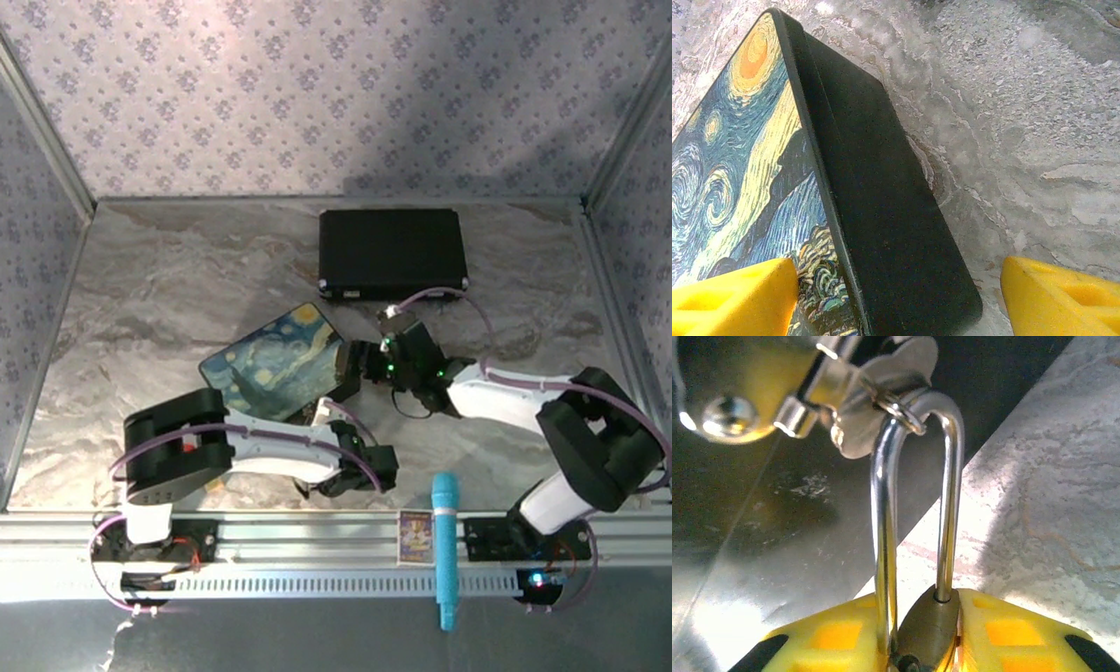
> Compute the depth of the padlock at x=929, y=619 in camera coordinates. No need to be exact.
8 cm.
